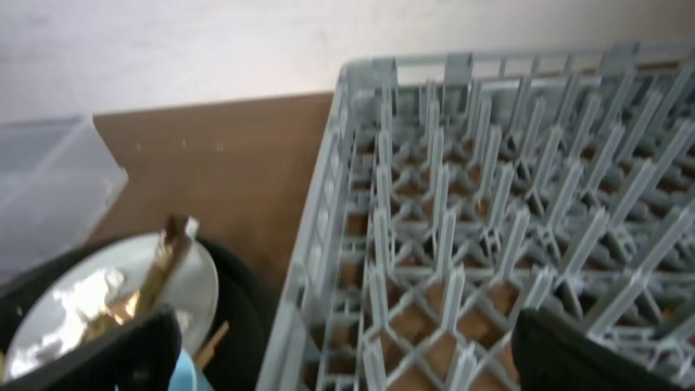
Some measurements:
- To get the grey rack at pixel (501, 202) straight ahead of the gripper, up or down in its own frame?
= down
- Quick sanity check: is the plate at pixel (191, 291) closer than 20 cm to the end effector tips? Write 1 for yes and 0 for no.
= 0
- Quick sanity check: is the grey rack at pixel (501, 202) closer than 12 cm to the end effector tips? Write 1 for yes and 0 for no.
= 0
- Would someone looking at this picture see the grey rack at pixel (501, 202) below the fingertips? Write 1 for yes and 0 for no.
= 0
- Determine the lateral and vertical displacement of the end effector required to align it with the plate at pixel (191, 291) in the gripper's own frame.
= 15.3 cm to the left; 16.1 cm down
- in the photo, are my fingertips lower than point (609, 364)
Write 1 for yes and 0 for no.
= 0
